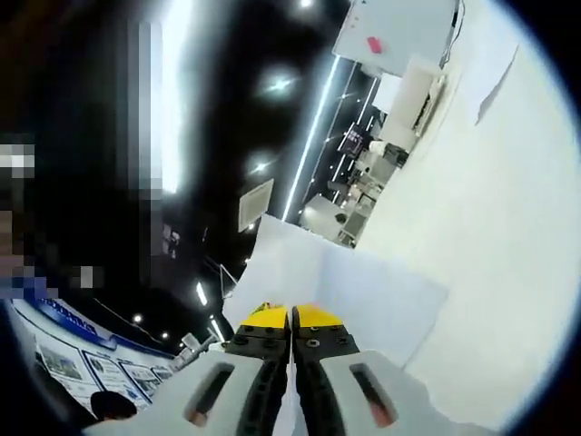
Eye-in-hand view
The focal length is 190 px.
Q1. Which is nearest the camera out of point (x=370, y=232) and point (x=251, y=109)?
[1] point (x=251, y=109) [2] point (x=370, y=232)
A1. 2

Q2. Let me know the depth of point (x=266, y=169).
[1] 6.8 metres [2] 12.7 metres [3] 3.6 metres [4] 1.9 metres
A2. 3

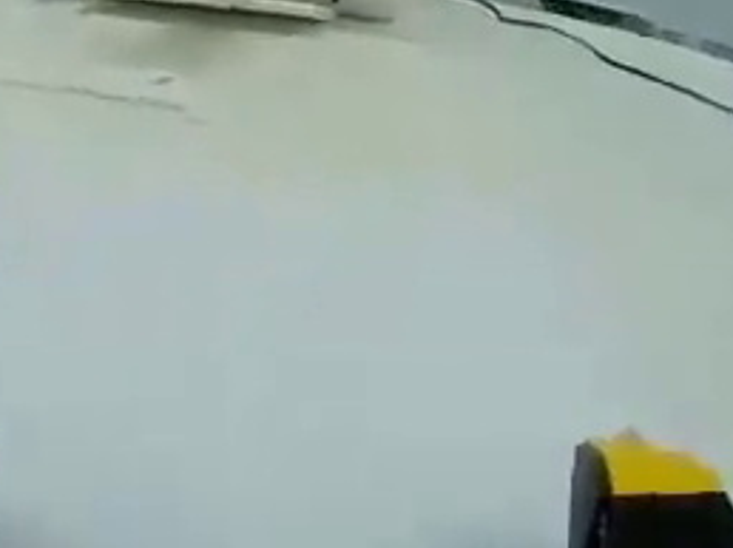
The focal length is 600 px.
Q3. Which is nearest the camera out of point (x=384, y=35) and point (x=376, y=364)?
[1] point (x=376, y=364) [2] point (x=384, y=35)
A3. 1

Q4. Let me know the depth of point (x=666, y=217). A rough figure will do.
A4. 0.3 metres

